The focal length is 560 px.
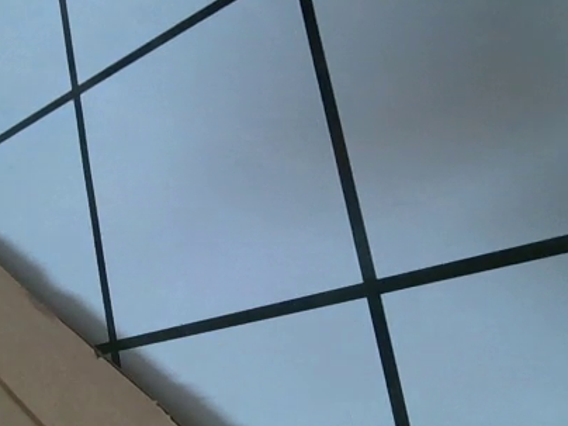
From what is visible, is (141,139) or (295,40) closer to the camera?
(295,40)

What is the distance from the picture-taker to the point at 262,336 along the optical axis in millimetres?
164

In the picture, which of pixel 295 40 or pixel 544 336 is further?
pixel 295 40

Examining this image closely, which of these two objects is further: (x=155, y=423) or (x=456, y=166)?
(x=155, y=423)

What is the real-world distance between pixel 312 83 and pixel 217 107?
0.03 m

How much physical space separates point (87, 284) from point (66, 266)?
1.4 cm

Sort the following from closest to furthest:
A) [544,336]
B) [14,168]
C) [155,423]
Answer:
1. [544,336]
2. [155,423]
3. [14,168]

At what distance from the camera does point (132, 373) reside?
0.618 ft

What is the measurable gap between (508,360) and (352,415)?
4.3cm

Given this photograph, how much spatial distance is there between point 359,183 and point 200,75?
6.8 cm

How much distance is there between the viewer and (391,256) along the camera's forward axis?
0.15 meters

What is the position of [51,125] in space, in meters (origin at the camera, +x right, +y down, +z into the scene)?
(-0.094, -0.035, 0.221)

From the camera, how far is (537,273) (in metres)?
0.13

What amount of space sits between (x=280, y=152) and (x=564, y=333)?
88 millimetres

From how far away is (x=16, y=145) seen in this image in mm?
232

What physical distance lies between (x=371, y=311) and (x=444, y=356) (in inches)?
0.85

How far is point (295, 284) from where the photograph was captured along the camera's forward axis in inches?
6.32

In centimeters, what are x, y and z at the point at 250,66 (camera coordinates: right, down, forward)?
(-1.1, -4.5, 17.5)

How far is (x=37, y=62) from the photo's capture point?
229mm

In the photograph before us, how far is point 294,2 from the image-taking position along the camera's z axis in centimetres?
17.0

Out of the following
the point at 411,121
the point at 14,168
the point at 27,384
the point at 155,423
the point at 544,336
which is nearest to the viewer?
the point at 544,336

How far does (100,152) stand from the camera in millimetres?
205

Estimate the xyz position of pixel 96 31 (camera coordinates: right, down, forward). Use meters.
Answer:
(-0.072, -0.069, 0.212)
